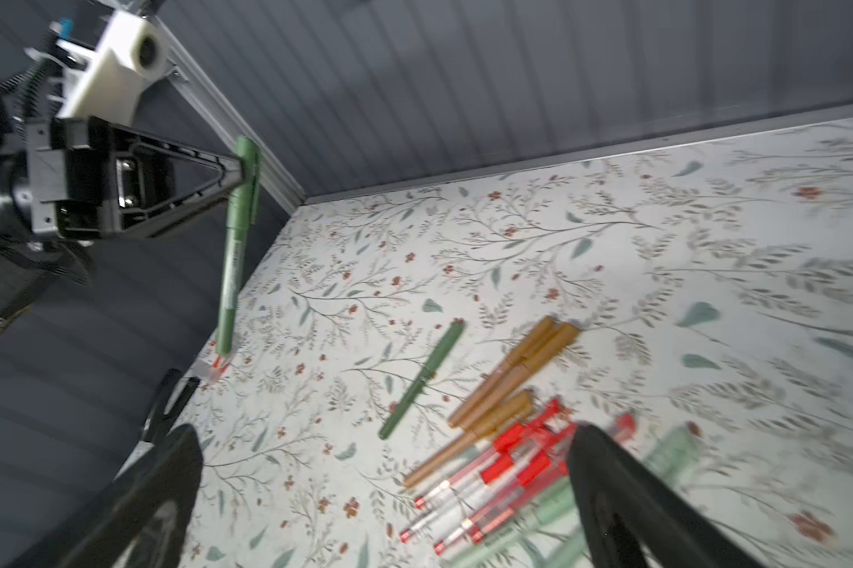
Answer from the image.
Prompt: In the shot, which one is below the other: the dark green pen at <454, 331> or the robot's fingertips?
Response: The robot's fingertips appear below the dark green pen at <454, 331> in the shot.

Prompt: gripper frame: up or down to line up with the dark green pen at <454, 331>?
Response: For pointing at the dark green pen at <454, 331>, the required vertical shift in the gripper's frame is down.

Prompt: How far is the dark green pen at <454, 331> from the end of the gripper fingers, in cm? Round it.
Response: The dark green pen at <454, 331> sits 33 centimeters from the gripper's fingertips.

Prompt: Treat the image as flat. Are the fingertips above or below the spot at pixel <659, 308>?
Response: The fingertips appear below the spot at pixel <659, 308> in the image.

